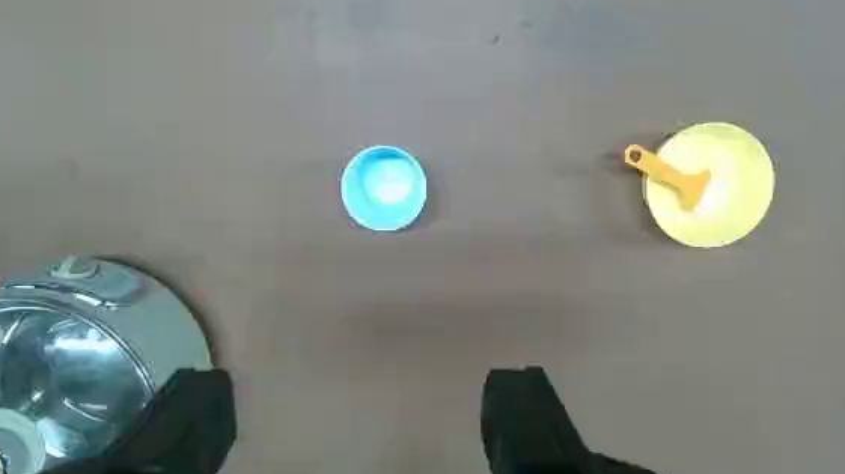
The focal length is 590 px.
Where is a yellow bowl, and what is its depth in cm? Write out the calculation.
Location: (738, 193)
Edge pixels: (682, 243), (738, 126)
Span in pixels = sqrt((738 - 682)^2 + (243 - 126)^2) = 130 px
Real span: about 12.1 cm
Depth = focal length * real span / span in pixels = 590 * 12.1 / 130 = 54.9 cm
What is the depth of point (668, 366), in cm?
61.7
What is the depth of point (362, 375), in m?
0.632
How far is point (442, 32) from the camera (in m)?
0.579
